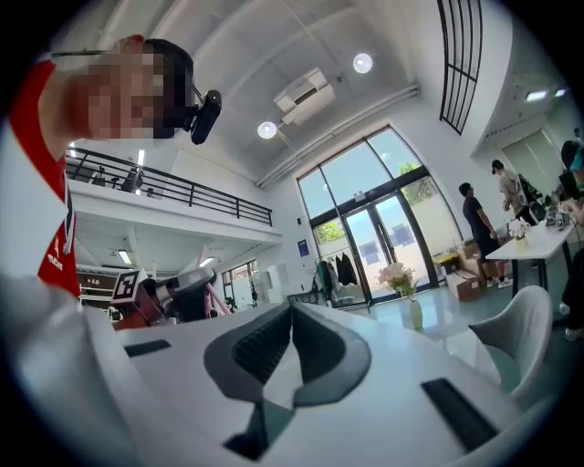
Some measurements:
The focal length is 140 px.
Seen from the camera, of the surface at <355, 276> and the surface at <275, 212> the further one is the surface at <275, 212>.
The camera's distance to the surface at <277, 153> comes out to 16.0 feet.
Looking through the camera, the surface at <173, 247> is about 10.8 feet away.
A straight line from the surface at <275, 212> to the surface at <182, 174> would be 9.8 feet long.
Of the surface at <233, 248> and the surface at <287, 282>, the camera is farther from the surface at <233, 248>.
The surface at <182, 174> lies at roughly 9.1 feet from the camera.
